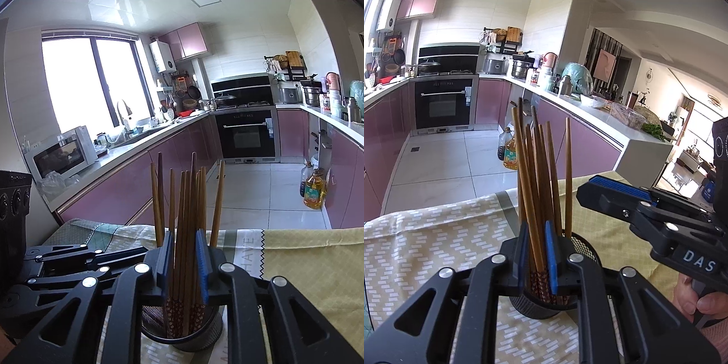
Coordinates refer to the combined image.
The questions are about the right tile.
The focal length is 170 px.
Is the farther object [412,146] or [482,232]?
[412,146]

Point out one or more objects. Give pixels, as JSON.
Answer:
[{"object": "round black wire-mesh holder", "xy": [584, 246]}]

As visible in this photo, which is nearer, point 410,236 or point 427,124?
point 410,236

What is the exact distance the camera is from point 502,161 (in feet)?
5.784

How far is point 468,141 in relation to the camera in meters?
1.911

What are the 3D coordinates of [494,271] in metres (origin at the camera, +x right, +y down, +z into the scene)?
(-0.022, 0.038, 0.064)

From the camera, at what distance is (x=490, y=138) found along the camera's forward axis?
2093 millimetres

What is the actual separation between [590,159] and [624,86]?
3.979 metres

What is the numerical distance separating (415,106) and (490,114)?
106.2 cm

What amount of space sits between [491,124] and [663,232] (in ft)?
8.158

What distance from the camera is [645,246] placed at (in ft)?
1.004

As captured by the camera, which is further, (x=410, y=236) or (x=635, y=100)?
(x=635, y=100)

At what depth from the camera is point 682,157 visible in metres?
3.404

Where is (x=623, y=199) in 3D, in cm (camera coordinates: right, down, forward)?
(5.2, 1.1, 10.7)

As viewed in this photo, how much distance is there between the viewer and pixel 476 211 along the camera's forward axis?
271mm

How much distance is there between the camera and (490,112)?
2.128 meters

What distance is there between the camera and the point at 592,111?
877 mm

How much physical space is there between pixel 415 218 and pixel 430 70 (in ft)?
7.457
